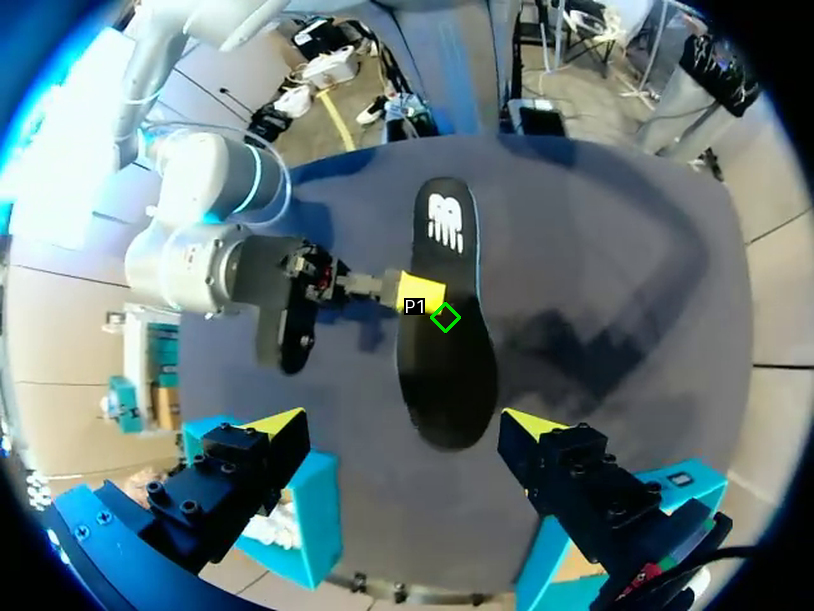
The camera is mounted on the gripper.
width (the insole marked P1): 2.6 inches
